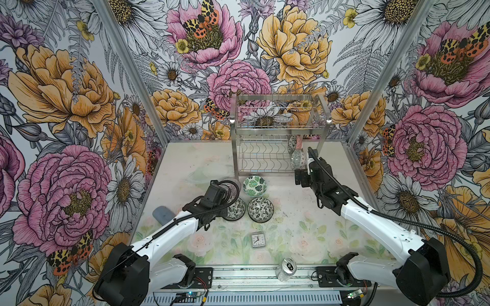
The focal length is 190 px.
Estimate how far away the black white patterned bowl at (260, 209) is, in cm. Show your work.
True span ≈ 11.4 cm
Opposite edges: (260, 196), (260, 222)
Span in pixels = 222 - 196 = 26 px
Depth = focal length × true span / span in pixels = 190 × 11.4 / 26 = 83.3 cm
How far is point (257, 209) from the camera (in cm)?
90.4
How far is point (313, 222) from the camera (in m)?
0.901
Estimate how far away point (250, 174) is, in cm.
102.0
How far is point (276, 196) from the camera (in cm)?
98.2
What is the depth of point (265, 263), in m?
0.792
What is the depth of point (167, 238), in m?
0.489
